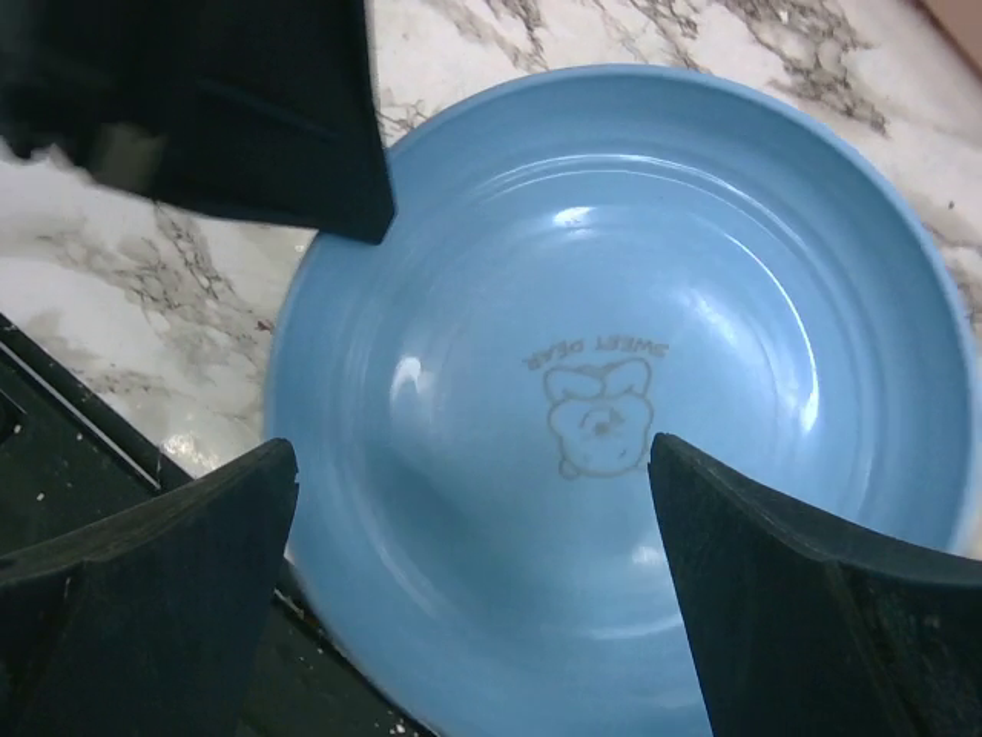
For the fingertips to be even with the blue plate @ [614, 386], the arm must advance 1.6 inches.
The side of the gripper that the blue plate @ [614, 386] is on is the right.
